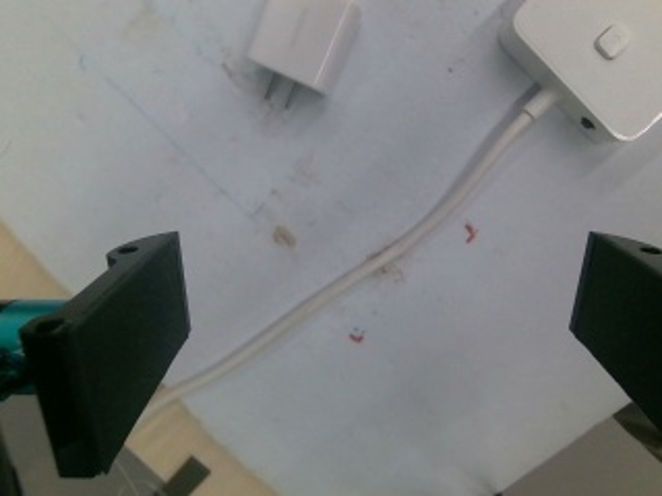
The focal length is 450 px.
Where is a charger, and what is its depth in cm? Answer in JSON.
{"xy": [307, 29], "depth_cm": 23.0}
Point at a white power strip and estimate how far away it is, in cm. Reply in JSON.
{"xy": [623, 54], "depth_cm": 20.8}
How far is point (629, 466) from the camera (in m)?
0.29
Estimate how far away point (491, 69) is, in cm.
24.5
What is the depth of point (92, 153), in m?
0.29
